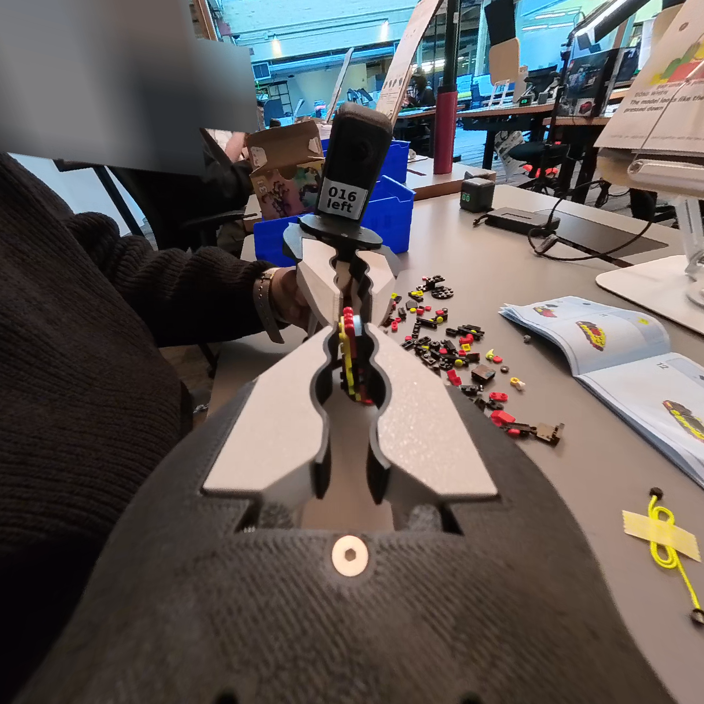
(1) dist the spot at pixel (295, 699) to the spot at pixel (676, 38) in inches? Round it. Answer in a sentence.
Solution: Between the spot at pixel (295, 699) and the spot at pixel (676, 38), the distance is 22 inches.
(2) Need depth of the spot at pixel (47, 292) from the camera. Measure in inches. Round it. Answer in a sentence.
Solution: The spot at pixel (47, 292) has a depth from the camera of 8 inches.
(3) Could you estimate how far the spot at pixel (16, 293) is from the camera in inches? Round it. Answer in a sentence.
Solution: The depth of the spot at pixel (16, 293) is 7 inches.
(4) How far from the camera would you say the spot at pixel (688, 242) is in inches? Round it. Answer in a sentence.
Solution: The z-distance from the camera to the spot at pixel (688, 242) is 14 inches.
(5) The spot at pixel (479, 280): more than 10 inches from the lens or not? Yes or no?
Solution: yes
(6) Can you tell how far the spot at pixel (676, 38) is from the camera in inches? Round it. Answer in a sentence.
Solution: From the viewpoint of this photo, the spot at pixel (676, 38) is 12 inches away.
(7) Based on this photo, what's the distance between the spot at pixel (479, 280) and the spot at pixel (688, 242) in inches? Round it. Answer in a sentence.
Solution: From the spot at pixel (479, 280) to the spot at pixel (688, 242) it is 9 inches.
